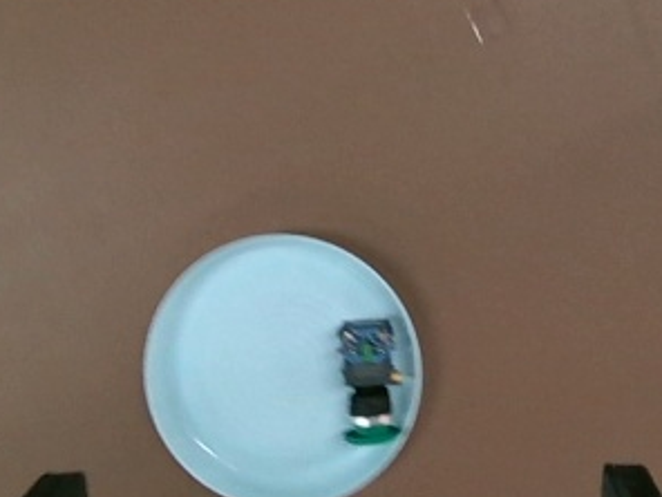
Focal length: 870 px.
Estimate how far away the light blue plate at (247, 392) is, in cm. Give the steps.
Physical size ≈ 18.7 cm
Edges: (184, 274), (382, 472)
Apparent size = √((382 − 184)² + (472 − 274)²) = 280 px
Distance from the camera = focal length × physical size ÷ apparent size = 870 × 18.7 ÷ 280 = 58.1 cm
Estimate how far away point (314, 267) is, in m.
0.590
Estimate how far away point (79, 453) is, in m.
0.597
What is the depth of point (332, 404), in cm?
59.1
